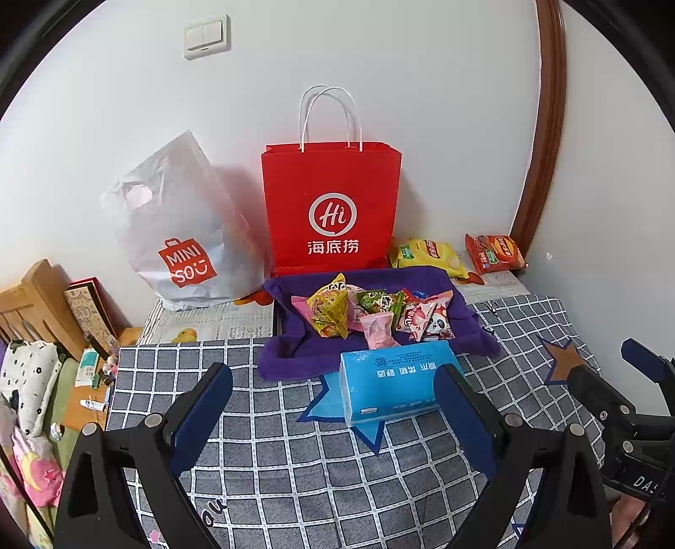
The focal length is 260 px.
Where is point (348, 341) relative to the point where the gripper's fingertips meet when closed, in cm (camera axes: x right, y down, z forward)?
(2.5, 4.0, 27.8)

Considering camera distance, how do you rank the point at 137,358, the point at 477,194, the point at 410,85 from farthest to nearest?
the point at 477,194
the point at 410,85
the point at 137,358

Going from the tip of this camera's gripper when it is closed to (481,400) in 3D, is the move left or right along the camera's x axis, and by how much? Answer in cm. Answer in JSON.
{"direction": "right", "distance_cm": 5.2}

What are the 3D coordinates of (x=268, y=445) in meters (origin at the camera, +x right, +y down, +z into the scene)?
(-0.080, 0.189, 0.278)

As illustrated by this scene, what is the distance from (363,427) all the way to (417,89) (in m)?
0.60

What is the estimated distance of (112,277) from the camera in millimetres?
539

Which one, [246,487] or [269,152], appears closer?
[246,487]

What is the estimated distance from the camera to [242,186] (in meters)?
0.47

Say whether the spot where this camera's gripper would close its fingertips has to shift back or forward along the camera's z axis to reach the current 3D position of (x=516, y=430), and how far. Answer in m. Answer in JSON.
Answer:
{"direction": "back", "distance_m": 0.073}

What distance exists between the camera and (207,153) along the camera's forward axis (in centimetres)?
40.8

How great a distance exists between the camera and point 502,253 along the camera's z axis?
0.59m

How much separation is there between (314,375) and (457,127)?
1.895ft

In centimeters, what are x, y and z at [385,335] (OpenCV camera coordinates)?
(8.0, 6.2, 38.2)

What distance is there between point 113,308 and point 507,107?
1.24 metres

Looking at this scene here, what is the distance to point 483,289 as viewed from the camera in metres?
0.53

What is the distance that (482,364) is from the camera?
0.37m

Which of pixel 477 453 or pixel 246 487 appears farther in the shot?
pixel 246 487

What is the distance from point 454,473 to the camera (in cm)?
23.5

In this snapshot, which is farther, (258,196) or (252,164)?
(258,196)

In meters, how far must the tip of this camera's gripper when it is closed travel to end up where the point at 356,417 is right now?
0.18

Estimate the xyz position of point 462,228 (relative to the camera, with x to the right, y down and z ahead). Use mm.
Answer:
(350, -178, 623)

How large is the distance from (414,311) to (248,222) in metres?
0.38

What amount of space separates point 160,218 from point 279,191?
199 millimetres

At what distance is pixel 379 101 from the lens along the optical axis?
39.5 cm

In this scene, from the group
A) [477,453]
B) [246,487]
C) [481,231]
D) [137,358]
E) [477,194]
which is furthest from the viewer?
[481,231]

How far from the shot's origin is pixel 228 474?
239mm

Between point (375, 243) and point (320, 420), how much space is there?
330mm
